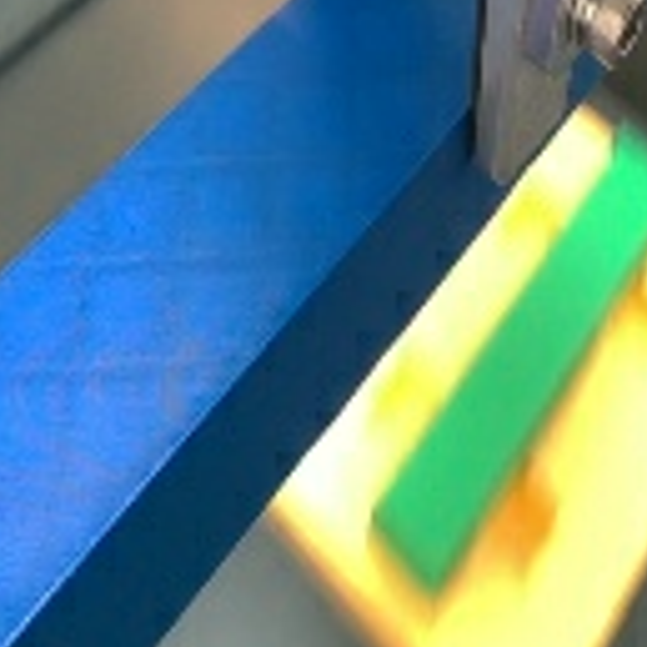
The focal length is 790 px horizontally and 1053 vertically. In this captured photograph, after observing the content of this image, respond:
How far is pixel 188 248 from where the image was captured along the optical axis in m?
0.120

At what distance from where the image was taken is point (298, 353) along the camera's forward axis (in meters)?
0.118

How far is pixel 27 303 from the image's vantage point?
118 millimetres

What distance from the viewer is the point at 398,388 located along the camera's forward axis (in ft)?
1.261

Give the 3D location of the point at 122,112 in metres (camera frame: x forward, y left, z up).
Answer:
(0.524, 0.133, 0.106)

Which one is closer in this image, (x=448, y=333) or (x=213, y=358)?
(x=213, y=358)

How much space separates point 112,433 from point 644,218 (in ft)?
1.081

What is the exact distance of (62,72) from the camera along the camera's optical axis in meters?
0.539

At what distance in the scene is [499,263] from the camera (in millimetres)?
405

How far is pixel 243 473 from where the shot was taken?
12.1cm

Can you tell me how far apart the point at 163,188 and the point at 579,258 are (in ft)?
0.942

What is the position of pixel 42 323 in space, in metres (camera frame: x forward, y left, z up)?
(0.116, 0.040, 0.000)

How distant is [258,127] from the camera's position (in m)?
0.128

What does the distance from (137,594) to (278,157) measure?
5.3 centimetres

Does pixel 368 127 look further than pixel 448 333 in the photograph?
No

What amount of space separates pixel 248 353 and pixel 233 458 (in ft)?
0.042

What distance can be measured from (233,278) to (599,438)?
11.46 inches

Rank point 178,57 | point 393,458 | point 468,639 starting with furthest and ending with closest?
1. point 178,57
2. point 393,458
3. point 468,639

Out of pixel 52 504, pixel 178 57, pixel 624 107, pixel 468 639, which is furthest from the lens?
pixel 178 57

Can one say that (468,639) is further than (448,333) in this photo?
No

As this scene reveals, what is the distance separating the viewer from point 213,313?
4.52 inches

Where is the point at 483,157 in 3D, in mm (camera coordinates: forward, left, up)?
(127, -27, 21)

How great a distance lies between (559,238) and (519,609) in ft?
0.430
